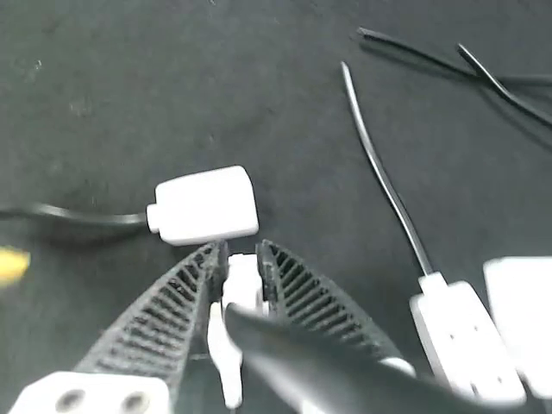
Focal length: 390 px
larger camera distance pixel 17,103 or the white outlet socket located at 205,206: pixel 17,103
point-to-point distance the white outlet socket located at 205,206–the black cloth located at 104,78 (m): 0.113
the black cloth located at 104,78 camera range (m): 0.243
